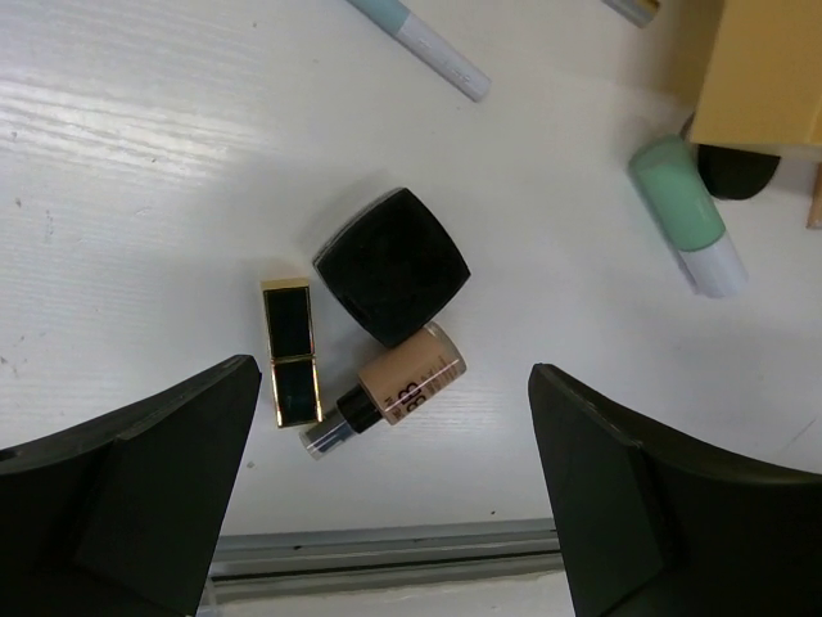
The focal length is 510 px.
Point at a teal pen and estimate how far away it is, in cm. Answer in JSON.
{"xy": [415, 37], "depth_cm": 25.3}
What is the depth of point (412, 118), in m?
0.266
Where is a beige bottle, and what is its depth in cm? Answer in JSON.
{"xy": [409, 373], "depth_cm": 26.5}
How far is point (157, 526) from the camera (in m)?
0.094
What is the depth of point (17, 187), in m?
0.218
